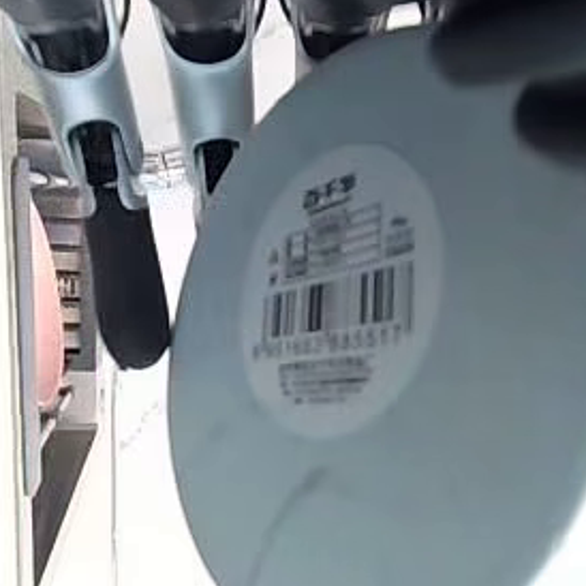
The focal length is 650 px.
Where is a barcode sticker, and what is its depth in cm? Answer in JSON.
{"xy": [345, 270], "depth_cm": 9.7}
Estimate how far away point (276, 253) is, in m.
0.110
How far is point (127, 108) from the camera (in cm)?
14.3
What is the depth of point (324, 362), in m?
0.098
